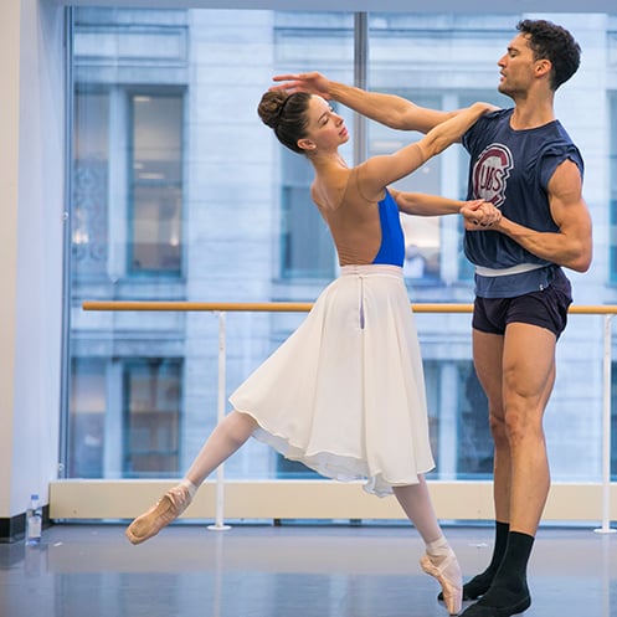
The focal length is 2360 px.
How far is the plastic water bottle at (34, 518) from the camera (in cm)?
879.0
